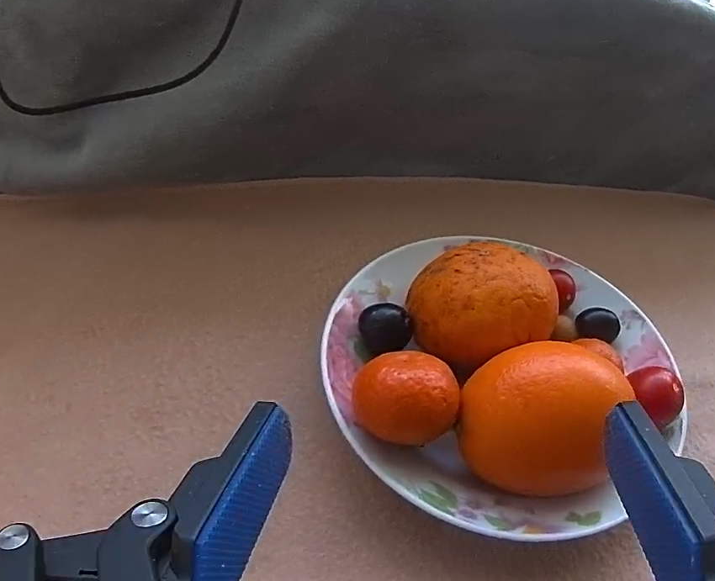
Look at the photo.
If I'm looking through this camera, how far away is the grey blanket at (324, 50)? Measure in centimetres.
I'd say 27.3 cm.
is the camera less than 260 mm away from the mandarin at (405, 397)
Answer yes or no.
yes
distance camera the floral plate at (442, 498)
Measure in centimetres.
The floral plate at (442, 498) sits about 18.4 cm away.
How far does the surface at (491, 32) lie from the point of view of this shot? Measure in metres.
Around 0.284 m.
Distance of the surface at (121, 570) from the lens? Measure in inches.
It's roughly 2.5 in from the lens.
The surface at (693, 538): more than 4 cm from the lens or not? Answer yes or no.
yes
